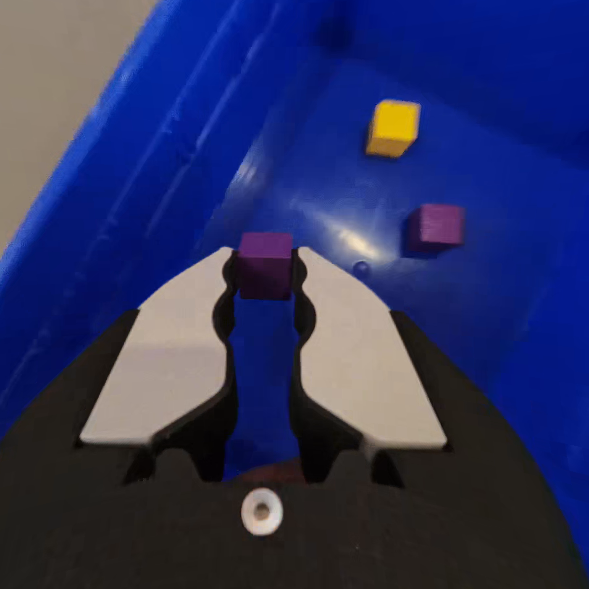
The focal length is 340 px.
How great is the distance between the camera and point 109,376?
0.072 metres

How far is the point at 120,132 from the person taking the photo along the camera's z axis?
104 mm

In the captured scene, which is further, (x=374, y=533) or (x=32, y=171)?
(x=32, y=171)

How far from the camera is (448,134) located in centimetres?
20.5

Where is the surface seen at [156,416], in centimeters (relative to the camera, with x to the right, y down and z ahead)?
(-2.7, 2.4, 6.5)

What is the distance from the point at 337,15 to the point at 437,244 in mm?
149

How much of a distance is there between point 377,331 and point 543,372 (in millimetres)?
131

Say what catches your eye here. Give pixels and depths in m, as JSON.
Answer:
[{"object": "blue box", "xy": [168, 135], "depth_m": 0.127}, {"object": "purple cube", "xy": [264, 264], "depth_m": 0.124}, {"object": "yellow cube", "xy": [392, 128], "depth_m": 0.181}]

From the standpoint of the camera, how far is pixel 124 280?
0.143m

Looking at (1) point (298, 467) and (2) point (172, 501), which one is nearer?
(2) point (172, 501)

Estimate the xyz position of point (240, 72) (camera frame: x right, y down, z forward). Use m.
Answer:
(-0.026, -0.104, 0.151)

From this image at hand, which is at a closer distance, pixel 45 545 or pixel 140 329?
pixel 45 545

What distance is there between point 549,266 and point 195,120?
20.3 cm

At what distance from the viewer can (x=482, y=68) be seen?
192 millimetres

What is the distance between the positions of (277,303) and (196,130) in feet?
0.325

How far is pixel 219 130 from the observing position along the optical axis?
0.158 m

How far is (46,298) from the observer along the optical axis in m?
0.109

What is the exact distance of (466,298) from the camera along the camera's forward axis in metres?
0.199
